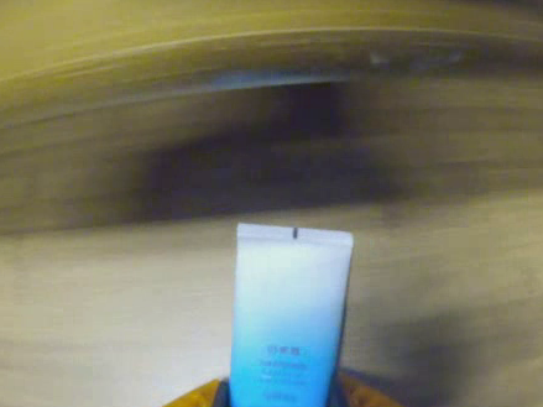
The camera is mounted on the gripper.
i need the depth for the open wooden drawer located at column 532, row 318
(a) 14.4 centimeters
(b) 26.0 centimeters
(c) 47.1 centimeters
a
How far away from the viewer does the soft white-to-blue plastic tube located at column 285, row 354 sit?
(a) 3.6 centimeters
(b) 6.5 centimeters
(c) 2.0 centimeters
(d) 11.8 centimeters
d
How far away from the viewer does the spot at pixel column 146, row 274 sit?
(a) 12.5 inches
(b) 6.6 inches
b
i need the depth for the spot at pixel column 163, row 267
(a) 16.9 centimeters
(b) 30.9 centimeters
a
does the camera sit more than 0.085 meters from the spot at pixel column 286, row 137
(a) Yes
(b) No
a
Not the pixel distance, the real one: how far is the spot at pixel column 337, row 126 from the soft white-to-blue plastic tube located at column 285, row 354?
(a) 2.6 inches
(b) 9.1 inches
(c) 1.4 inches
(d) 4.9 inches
d
